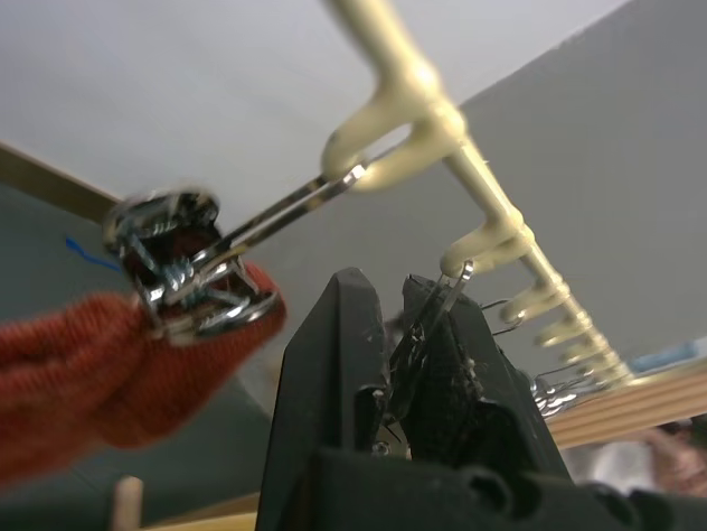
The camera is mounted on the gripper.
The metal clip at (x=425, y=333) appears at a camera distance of 8 cm.
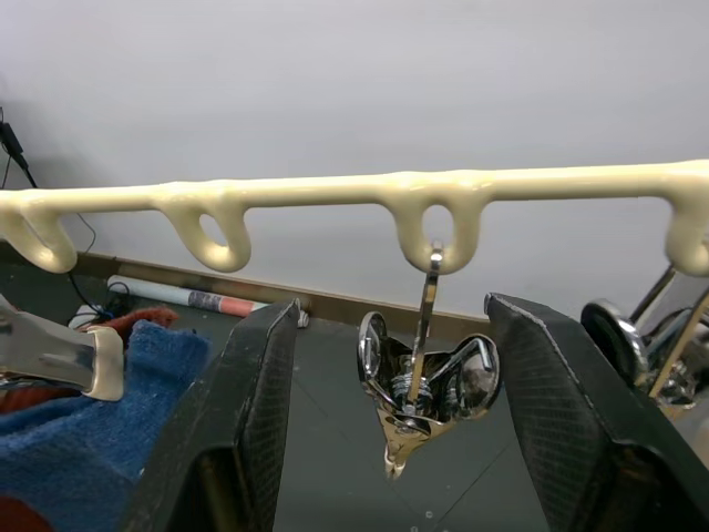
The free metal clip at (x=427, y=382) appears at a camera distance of 10 cm.
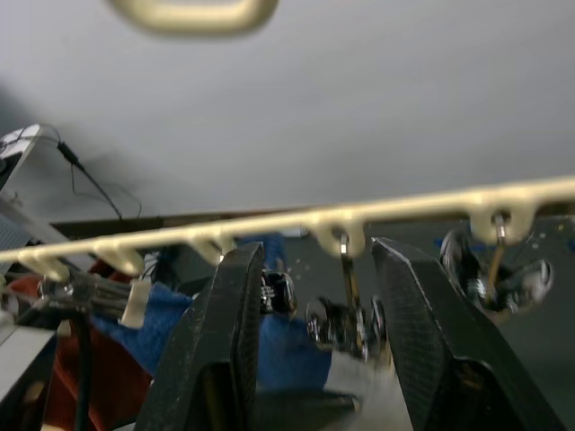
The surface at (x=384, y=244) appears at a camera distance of 10 cm.
